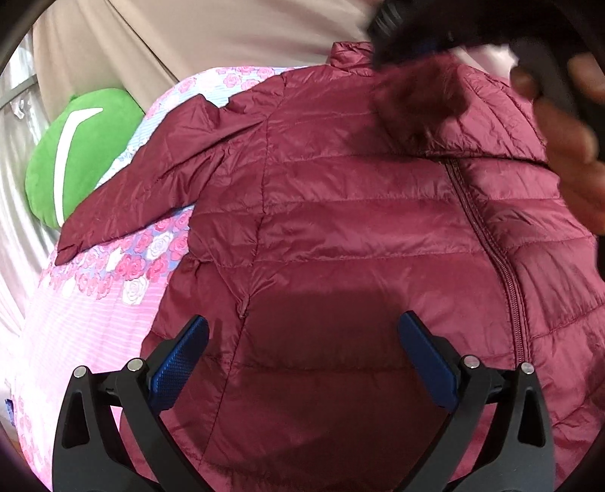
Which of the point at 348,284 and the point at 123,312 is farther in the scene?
the point at 123,312

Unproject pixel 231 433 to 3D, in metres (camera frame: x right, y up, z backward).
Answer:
(-0.040, -0.104, -0.097)

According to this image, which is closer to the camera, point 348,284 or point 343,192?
point 348,284

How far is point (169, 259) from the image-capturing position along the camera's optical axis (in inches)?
7.73

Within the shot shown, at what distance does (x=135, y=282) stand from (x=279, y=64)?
1.331 ft

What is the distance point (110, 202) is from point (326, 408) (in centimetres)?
39.2

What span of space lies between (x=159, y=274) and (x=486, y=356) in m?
0.26

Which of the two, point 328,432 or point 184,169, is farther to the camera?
point 184,169

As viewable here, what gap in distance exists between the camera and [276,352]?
12.2 centimetres

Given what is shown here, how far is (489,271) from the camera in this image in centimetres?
11.5

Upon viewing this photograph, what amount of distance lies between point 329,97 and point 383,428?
334 mm

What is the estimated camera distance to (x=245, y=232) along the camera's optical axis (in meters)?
0.18

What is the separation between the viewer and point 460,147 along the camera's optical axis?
0.17 meters

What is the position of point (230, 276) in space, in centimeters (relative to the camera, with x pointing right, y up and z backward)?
(-5.1, -1.8, -15.9)

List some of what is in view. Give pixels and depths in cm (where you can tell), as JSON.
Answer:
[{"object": "green plush cushion", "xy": [83, 151]}, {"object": "pink floral bedsheet", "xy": [87, 302]}, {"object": "maroon puffer jacket", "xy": [340, 226], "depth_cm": 16.1}]

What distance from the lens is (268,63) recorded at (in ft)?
1.03

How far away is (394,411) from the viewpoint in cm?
8.8

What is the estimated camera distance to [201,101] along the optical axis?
0.26 meters
